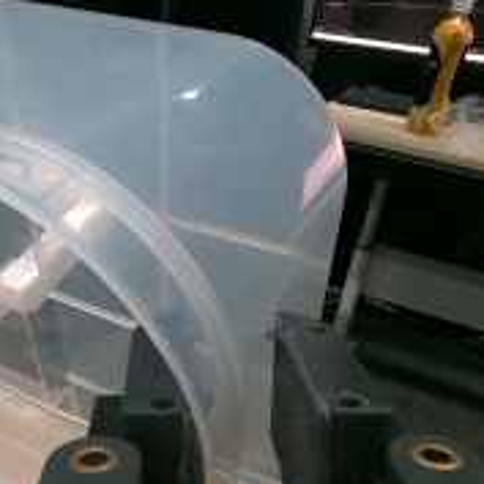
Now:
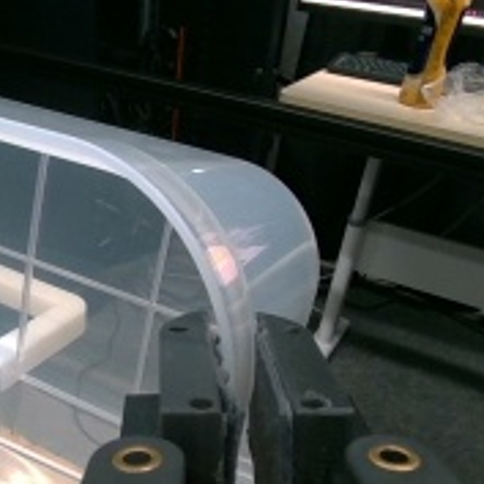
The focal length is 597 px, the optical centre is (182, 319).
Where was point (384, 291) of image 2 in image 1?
[389, 316]
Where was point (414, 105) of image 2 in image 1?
[420, 133]
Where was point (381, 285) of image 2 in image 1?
[387, 310]
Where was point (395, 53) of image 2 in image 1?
[400, 87]
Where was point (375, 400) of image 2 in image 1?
hidden
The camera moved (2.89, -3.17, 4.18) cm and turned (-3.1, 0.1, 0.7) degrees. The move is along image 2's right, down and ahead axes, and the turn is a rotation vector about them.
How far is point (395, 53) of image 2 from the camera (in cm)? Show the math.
In image 1: (400, 87)
Lens distortion: small
Corrected for the turn = (400, 87) rotated by (3.1, -0.1, -0.7) degrees = (401, 46)
Shift in y = 46 - 53 = -7 px, too small to triangulate
Estimated depth: about 128.4 cm
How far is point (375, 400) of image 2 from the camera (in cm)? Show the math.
In image 1: hidden, so can't triangulate
Estimated depth: about 147.2 cm
